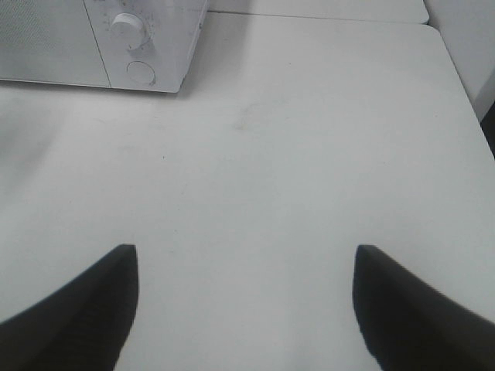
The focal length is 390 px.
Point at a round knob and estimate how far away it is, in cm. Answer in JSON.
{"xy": [128, 28], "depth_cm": 43.3}
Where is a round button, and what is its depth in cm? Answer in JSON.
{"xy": [140, 71], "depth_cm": 49.7}
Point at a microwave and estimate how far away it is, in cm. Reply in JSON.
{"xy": [117, 44], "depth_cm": 46.8}
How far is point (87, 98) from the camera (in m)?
0.535
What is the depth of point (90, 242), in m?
0.391
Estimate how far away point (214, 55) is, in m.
0.608
